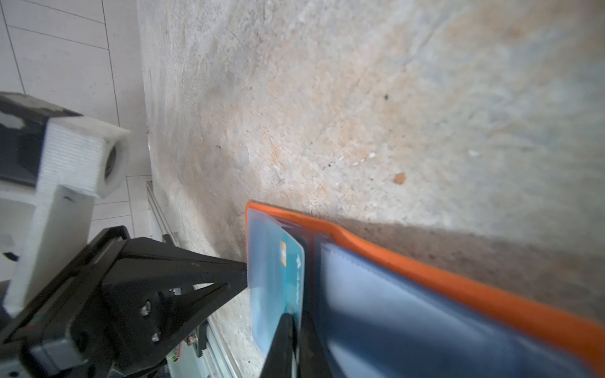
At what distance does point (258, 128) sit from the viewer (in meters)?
0.13

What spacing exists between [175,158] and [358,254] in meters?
0.29

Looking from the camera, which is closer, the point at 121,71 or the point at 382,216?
the point at 382,216

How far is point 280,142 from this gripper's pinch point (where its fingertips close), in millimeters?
83

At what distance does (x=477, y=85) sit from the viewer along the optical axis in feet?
0.17

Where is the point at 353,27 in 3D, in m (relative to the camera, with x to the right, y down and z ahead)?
(0.021, -0.057, 0.074)

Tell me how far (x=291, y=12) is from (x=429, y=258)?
10.9cm

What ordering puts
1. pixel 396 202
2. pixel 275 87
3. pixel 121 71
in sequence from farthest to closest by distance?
1. pixel 121 71
2. pixel 275 87
3. pixel 396 202

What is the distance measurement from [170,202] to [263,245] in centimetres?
28.8

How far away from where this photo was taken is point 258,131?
0.13 metres

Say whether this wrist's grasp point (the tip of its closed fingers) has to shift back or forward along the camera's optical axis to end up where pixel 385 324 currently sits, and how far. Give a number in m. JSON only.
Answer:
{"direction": "back", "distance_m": 0.026}

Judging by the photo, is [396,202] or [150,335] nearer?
[396,202]

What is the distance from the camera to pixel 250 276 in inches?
5.80

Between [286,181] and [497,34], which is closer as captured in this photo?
[497,34]

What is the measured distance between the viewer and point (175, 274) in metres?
0.12

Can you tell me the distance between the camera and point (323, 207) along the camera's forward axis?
9.5 centimetres

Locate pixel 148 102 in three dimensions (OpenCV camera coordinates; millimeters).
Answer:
(-263, -173, 387)

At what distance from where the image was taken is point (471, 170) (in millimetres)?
55

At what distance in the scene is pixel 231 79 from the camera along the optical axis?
14.4cm

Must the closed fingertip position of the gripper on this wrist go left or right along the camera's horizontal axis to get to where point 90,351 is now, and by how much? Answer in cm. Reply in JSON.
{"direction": "left", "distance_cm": 9.0}

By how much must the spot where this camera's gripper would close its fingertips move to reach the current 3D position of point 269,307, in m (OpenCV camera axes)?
(-0.013, 0.010, 0.037)

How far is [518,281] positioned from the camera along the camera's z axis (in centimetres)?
5.1

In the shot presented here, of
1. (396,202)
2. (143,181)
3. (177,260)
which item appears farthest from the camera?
(143,181)

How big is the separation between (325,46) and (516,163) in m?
0.07

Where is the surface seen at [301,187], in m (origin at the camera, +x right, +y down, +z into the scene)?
(0.005, -0.007, 0.104)

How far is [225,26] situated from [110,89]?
43.5 cm

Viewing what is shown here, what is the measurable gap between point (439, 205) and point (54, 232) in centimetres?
15.8
